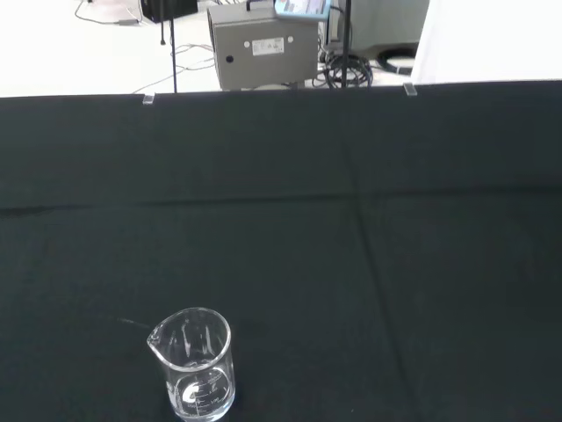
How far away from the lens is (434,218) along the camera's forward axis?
0.751m

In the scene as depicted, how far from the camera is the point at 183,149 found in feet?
2.911

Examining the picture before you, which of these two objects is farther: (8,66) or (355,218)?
(8,66)

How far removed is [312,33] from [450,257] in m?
1.508

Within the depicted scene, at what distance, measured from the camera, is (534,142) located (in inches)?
35.13

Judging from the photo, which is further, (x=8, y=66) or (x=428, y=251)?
(x=8, y=66)

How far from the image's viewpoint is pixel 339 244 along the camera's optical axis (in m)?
0.710

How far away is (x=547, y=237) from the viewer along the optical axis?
71.9 cm

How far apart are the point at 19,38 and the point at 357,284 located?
2781 mm

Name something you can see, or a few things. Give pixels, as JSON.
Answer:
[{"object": "single beaker", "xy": [191, 362]}]

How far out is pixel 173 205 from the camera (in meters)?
0.776

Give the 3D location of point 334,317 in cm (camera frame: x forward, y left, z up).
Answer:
(61.9, -5.9, -12.2)

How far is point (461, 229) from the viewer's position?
73.3cm

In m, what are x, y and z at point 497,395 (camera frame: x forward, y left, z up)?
(0.544, -0.215, -0.184)

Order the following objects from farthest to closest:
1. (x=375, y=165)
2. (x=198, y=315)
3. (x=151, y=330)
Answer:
(x=375, y=165), (x=151, y=330), (x=198, y=315)

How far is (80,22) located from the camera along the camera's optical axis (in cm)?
295.5

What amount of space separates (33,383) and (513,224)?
620 mm

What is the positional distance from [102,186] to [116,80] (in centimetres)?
179.1
